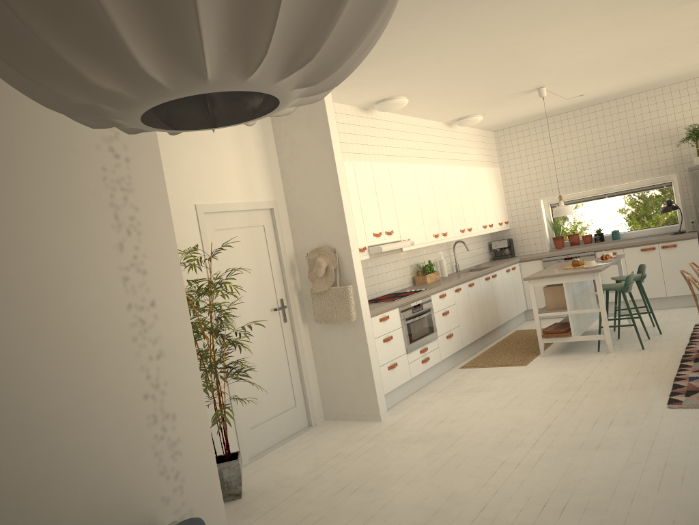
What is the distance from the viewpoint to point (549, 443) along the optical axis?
4002 millimetres

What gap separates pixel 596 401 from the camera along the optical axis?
4.69 m

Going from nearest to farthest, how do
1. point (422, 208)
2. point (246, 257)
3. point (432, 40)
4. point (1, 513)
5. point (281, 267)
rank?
point (1, 513) → point (432, 40) → point (246, 257) → point (281, 267) → point (422, 208)

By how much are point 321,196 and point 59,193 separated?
3514 millimetres

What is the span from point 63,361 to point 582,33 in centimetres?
472

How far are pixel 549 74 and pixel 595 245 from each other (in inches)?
130

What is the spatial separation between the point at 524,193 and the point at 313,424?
5.49 meters

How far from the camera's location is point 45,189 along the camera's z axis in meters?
1.80

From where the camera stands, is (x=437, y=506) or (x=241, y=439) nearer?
(x=437, y=506)

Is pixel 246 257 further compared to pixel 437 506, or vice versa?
pixel 246 257

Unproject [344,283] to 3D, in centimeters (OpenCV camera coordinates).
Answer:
(-4, 22, 523)

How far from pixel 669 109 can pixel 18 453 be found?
28.3 ft

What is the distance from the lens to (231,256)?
16.0ft

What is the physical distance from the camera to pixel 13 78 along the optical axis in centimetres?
62

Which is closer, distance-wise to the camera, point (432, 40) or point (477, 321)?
point (432, 40)

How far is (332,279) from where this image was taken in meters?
5.21

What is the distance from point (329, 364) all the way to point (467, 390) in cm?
134

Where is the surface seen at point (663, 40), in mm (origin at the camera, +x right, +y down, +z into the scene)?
(2937, -2028, 5656)

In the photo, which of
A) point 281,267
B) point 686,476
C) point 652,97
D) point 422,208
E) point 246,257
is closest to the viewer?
point 686,476

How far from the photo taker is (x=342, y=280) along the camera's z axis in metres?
5.24

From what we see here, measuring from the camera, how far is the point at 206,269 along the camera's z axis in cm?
460

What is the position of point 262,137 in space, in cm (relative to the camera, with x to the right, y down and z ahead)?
(-77, -107, 535)

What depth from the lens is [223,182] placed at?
4875mm
